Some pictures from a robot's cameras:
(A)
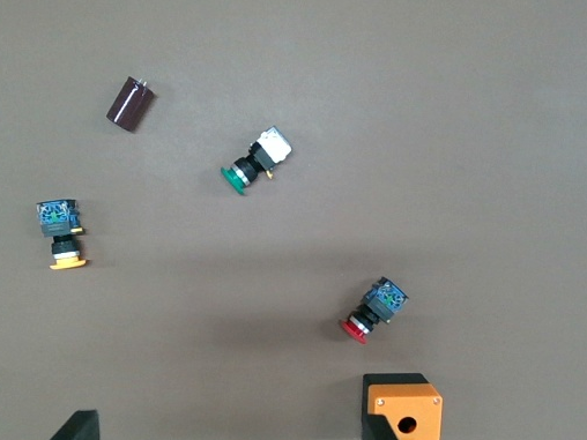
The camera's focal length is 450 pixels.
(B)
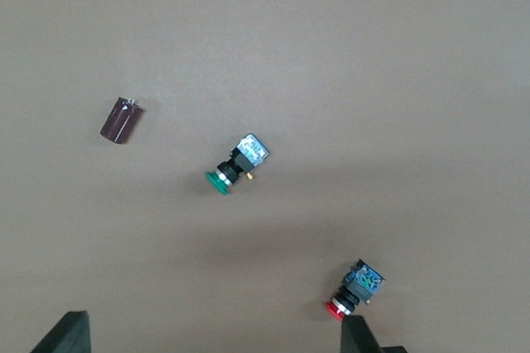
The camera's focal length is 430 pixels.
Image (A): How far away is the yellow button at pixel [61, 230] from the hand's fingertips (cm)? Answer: About 41.0 centimetres.
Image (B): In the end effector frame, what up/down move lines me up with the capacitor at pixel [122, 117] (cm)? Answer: 7.8 centimetres up.
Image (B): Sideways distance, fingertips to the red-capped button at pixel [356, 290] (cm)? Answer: 15.1 centimetres to the right.
